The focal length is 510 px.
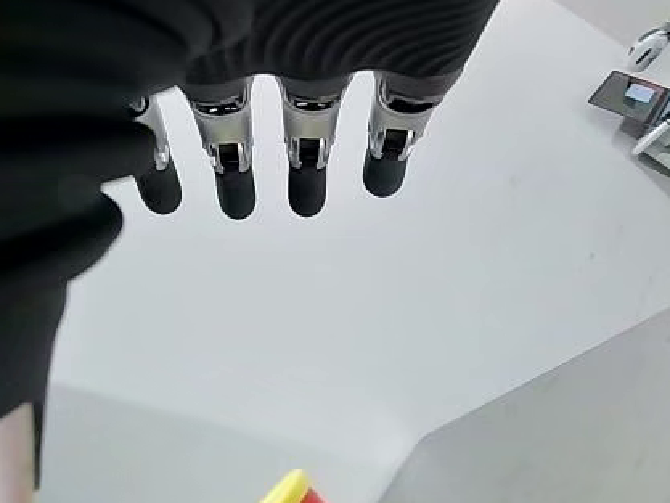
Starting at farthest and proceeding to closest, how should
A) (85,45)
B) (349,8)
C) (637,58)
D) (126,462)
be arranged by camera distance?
1. (637,58)
2. (126,462)
3. (349,8)
4. (85,45)

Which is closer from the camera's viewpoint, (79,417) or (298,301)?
(79,417)

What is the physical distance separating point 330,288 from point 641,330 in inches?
20.50

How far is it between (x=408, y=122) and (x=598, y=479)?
0.415 m

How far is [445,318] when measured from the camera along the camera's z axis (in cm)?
103.3

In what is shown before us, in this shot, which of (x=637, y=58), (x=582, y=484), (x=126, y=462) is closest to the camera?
(x=582, y=484)

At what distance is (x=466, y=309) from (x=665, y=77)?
2.941 feet

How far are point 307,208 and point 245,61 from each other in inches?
4.08

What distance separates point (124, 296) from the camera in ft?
2.806

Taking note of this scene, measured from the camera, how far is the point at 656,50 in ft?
4.605

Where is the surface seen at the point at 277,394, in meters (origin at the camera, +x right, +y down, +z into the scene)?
(-0.100, 0.246, 0.866)

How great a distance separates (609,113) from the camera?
4.777ft

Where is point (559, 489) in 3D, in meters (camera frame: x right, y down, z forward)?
(0.196, 0.209, 0.468)

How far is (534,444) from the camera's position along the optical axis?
0.577 metres

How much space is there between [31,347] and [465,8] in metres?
0.076

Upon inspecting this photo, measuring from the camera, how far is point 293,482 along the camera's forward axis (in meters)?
0.201

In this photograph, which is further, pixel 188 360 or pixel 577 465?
pixel 188 360

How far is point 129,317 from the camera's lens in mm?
845

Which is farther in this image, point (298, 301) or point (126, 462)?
point (298, 301)

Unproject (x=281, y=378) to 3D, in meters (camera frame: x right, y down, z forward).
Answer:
(-0.093, 0.221, 0.879)

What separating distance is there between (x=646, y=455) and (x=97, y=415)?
2.330 feet

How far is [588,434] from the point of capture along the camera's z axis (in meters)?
0.502

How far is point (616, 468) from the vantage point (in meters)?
0.428
